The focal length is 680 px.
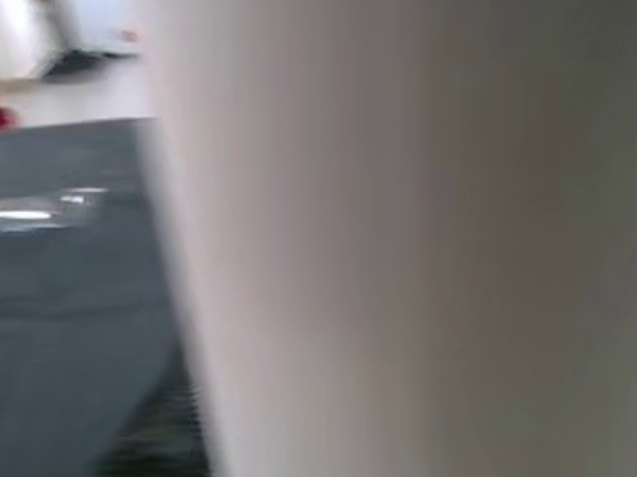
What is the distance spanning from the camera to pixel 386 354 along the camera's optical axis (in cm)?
5.0

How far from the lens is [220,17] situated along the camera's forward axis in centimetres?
4.4

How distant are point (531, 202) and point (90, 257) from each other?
0.438 meters

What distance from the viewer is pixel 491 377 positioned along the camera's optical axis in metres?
0.050

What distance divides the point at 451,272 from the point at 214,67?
0.021 metres

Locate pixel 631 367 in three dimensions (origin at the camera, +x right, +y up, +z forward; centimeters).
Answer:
(2.3, -1.0, 4.9)

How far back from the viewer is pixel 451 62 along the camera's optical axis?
0.041m

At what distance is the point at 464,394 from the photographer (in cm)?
5.1

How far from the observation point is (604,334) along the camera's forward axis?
4.8 cm

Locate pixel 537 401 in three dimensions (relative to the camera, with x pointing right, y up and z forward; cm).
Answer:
(1.7, -1.2, 5.1)

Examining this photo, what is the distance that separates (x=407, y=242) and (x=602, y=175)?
0.044 feet

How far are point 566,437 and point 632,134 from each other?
2.5cm

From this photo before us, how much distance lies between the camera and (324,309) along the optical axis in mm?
50

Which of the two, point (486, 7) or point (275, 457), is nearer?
point (486, 7)

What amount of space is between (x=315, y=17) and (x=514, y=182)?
16mm

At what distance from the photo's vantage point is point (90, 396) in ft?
1.089

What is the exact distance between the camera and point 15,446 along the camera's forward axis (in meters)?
0.306

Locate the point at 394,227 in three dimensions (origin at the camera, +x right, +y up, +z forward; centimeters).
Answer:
(0.5, 0.1, 4.6)
